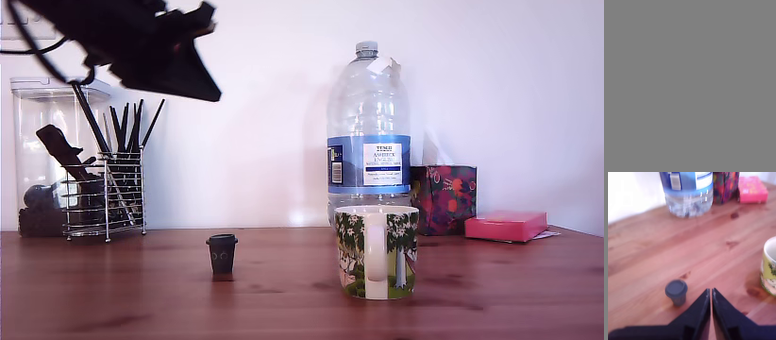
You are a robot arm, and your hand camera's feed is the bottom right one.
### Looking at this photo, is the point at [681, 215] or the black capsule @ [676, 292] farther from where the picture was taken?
The point at [681, 215] is the more distant one.

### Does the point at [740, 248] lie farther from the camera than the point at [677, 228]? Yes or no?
No

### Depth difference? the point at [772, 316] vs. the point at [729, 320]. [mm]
Roughly 174 mm.

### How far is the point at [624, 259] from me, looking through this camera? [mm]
I'd estimate 392 mm.

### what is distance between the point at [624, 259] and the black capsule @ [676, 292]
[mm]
Straight line: 192 mm.

